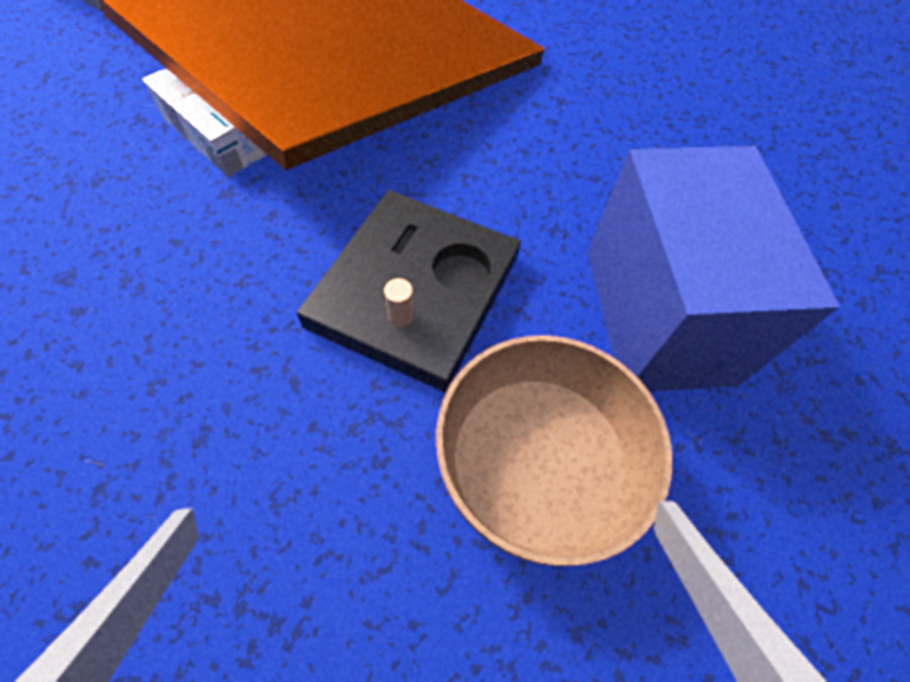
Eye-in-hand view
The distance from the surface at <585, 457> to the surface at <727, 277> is 84 millimeters.
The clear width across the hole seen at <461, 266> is 27 millimeters.
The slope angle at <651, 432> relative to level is 83°.
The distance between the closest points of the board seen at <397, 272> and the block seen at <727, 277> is 36 millimeters.
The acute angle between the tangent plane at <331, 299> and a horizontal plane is 0°.
